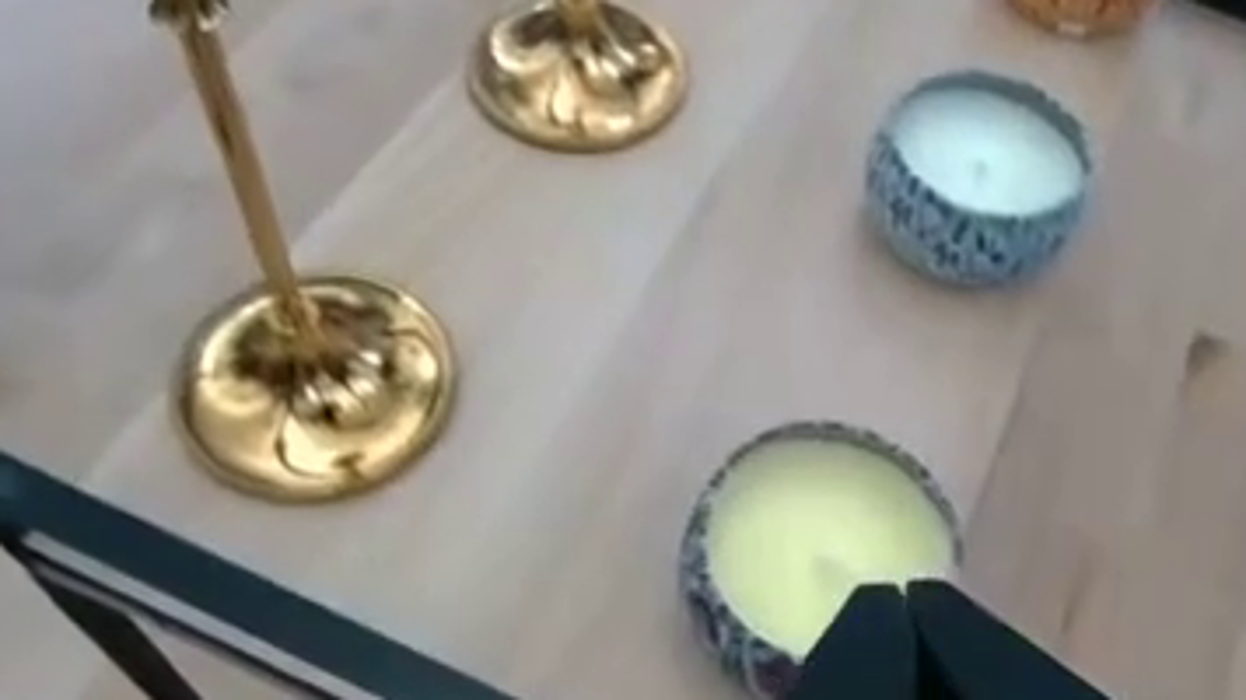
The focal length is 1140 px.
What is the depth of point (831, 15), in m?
0.40
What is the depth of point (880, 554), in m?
0.25
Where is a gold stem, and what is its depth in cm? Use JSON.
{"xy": [204, 47], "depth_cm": 19.1}
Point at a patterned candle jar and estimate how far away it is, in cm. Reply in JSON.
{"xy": [981, 148], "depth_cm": 32.7}
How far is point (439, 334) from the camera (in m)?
0.29
